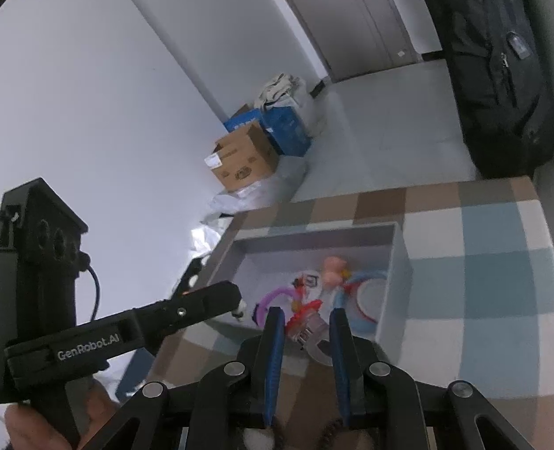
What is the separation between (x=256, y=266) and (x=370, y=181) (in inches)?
33.57

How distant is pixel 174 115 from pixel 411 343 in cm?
130.1

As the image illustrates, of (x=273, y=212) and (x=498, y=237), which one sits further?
(x=273, y=212)

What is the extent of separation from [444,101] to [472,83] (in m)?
1.197

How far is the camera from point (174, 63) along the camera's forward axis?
113.5 cm

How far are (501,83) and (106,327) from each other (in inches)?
18.61

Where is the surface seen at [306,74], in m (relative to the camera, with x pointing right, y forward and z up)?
(0.226, 2.128, 1.328)

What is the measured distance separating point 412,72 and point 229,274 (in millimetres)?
2163

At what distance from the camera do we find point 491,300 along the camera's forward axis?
0.158 meters

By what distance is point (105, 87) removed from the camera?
88.2 centimetres

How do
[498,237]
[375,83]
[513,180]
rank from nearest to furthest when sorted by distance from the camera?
[498,237]
[513,180]
[375,83]

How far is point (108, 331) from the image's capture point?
0.318 ft

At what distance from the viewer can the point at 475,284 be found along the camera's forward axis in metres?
0.176

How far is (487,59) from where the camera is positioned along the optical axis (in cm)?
23.2

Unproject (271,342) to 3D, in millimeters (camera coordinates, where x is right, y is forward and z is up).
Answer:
(-2, 91, -41)

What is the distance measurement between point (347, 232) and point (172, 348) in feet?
0.909

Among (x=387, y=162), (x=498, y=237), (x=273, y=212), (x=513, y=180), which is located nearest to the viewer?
(x=498, y=237)

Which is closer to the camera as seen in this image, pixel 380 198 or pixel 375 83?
pixel 380 198

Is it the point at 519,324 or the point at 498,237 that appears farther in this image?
the point at 498,237

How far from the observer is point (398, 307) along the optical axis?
0.176 meters

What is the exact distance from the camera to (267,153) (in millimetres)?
1217

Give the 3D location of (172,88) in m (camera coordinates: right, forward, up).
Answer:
(-0.518, 1.142, 0.662)

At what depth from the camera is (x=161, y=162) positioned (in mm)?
1114
